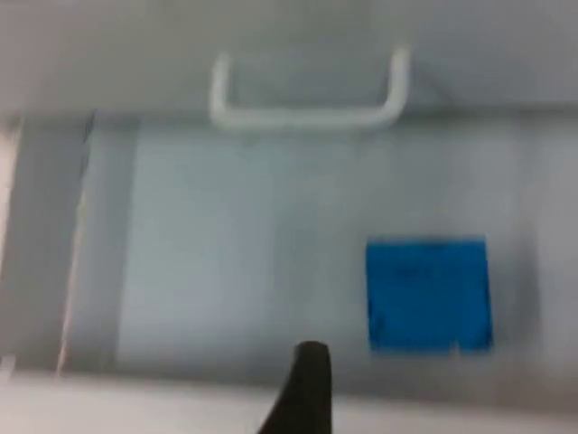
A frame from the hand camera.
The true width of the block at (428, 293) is 1.9 in.
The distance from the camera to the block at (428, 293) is 9.0 in.
